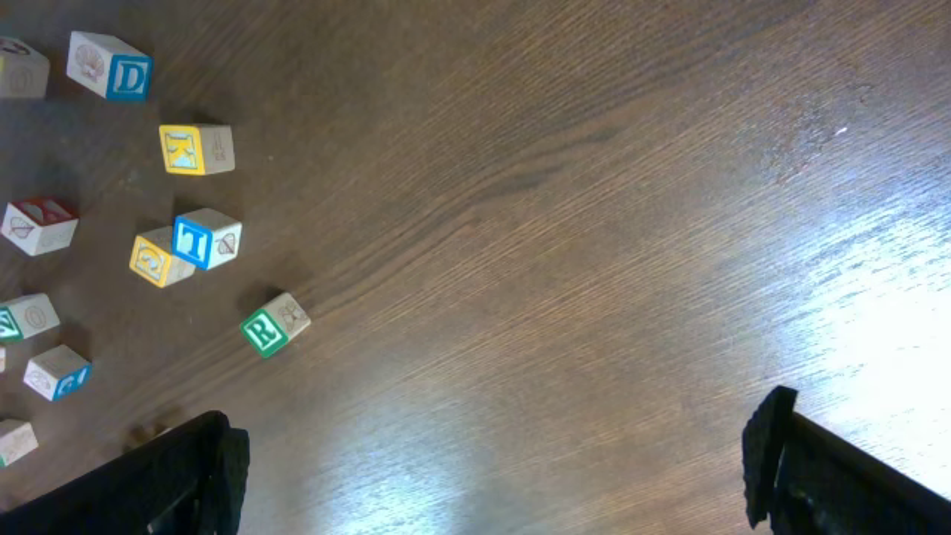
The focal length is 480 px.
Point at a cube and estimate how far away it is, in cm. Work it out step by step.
Location: (275, 324)
Endpoints: (251, 344), (300, 305)
Span in the image = sqrt((300 - 251)**2 + (344 - 305)**2) = 63 px
Physical span ~ 4.3 cm
Depth = focal length * physical span / span in the image = 480 * 4.3 / 63 = 32.8 cm
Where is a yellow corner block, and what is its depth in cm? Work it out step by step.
Location: (180, 135)
Endpoints: (178, 126), (185, 173)
Span in the image = sqrt((185 - 178)**2 + (173 - 126)**2) = 48 px
Physical span ~ 3.0 cm
Depth = focal length * physical span / span in the image = 480 * 3.0 / 48 = 30.0 cm
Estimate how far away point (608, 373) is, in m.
0.32
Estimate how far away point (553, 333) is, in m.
0.32
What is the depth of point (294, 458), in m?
0.41
